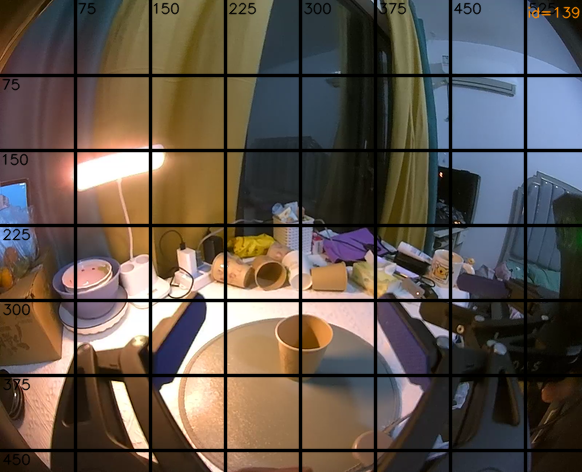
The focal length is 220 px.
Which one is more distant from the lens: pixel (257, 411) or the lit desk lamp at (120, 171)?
The lit desk lamp at (120, 171).
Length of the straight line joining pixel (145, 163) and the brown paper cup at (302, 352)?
About 34.7cm.
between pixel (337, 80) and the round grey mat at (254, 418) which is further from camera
Pixel (337, 80).
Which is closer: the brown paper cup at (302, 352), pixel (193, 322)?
Pixel (193, 322).
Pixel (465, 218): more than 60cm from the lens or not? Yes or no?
Yes.
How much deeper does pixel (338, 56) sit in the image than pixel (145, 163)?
About 73.6cm.
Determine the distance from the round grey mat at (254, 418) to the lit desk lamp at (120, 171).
About 38.4cm.
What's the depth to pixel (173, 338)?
About 7.9cm.
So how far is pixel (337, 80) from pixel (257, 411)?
About 147.6cm.
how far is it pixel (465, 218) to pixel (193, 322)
About 199.6cm.
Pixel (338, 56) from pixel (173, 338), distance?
About 151.7cm.
